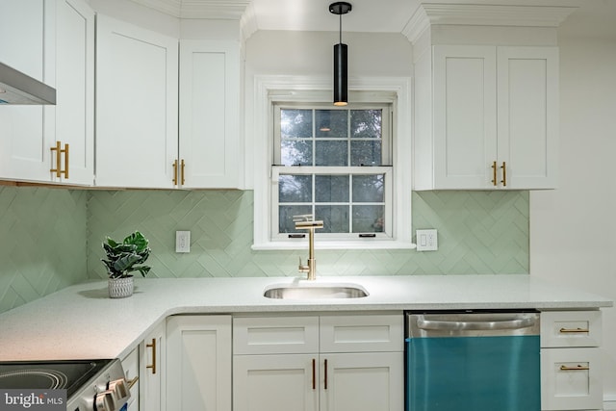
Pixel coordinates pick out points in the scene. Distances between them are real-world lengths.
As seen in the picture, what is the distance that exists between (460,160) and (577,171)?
949 millimetres

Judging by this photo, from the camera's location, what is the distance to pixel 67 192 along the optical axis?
226 centimetres

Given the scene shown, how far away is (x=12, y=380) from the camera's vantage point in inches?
43.9

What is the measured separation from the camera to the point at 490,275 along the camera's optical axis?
102 inches

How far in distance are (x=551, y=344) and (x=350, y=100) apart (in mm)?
1731

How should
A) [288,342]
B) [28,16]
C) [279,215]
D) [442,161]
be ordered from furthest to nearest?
1. [279,215]
2. [442,161]
3. [288,342]
4. [28,16]

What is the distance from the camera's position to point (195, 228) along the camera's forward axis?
8.30 ft

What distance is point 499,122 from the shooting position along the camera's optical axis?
2318 mm

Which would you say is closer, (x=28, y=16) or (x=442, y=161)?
(x=28, y=16)

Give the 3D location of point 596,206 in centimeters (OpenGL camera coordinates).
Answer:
(185, -1, -267)

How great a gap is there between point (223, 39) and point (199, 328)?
148 cm

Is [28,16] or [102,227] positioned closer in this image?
[28,16]

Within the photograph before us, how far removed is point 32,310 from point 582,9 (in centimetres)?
319

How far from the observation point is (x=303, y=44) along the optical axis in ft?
8.51

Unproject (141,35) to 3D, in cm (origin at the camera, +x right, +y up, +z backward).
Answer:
(-82, 84, -204)

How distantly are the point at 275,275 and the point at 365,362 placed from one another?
2.73 ft

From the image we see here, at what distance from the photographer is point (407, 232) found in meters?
2.63

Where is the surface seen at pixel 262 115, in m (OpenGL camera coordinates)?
(-0.28, 0.55, -2.56)

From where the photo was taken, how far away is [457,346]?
1.92 metres

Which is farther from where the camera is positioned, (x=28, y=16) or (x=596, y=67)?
(x=596, y=67)

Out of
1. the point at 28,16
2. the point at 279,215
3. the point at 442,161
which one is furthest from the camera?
the point at 279,215

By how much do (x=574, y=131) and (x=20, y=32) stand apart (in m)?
2.95

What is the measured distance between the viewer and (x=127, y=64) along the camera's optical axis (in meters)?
2.00
